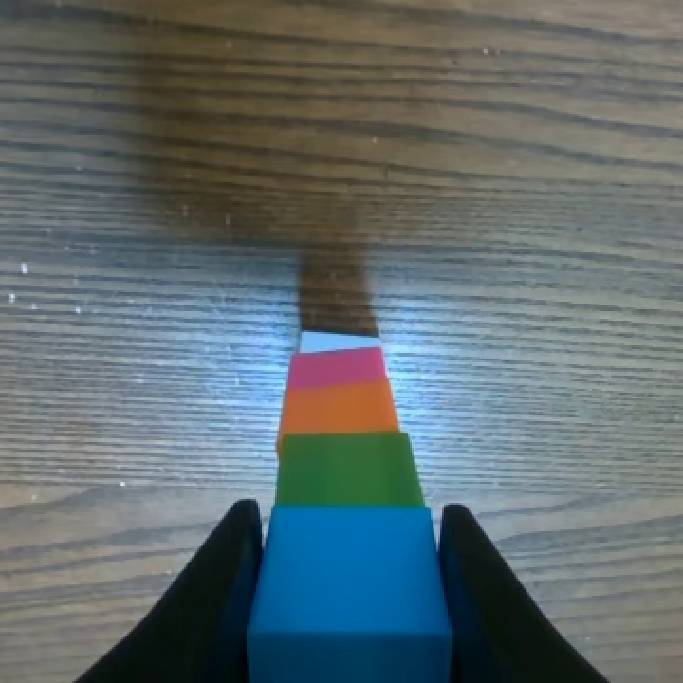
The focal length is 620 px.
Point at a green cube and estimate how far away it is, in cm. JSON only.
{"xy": [363, 477], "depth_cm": 10.0}
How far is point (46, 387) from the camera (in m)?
0.206
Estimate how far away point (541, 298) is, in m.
0.200
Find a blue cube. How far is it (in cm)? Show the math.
Location: (351, 623)
Edges: (257, 593), (443, 593)
Apparent size = 443 − 257 = 186 px
True size ≈ 2.3 cm
Depth = focal length × true size ÷ apparent size = 620 × 2.3 ÷ 186 = 7.7 cm
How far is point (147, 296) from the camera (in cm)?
19.7
